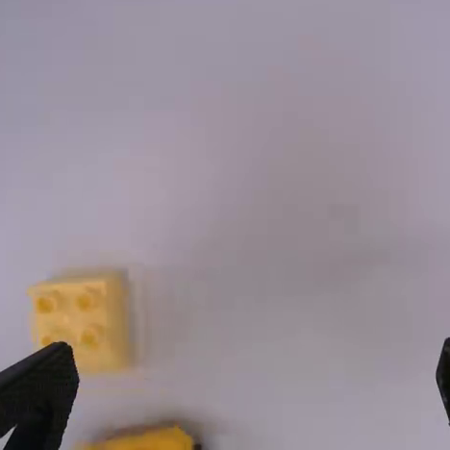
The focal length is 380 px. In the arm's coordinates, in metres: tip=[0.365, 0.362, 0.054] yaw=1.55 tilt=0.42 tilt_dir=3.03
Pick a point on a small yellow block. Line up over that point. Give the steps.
Small yellow block: at (80, 311)
Where the gripper would land: (248, 292)
Offset right in the picture ~ -0.071 m
Offset up in the picture ~ -0.002 m
Picture right, in the arm's axes = (cos(yaw), sin(yaw)) = (cos(1.55), sin(1.55)) = (0.021, 1.000)
Picture up, in the arm's axes = (-sin(yaw), cos(yaw)) = (-1.000, 0.021)
Move = offset right * picture right + offset up * picture up = -0.071 * (0.021, 1.000) + (-0.002) * (-1.000, 0.021) = (0.001, -0.071) m
New position = tip + move = (0.365, 0.362) + (0.001, -0.071) = (0.366, 0.291) m
Distance to move = sqrt(0.001**2 + (-0.071)**2) = 0.071 m
Already lined up (within 0.02 m)? 0.071 >= 0.02, so no
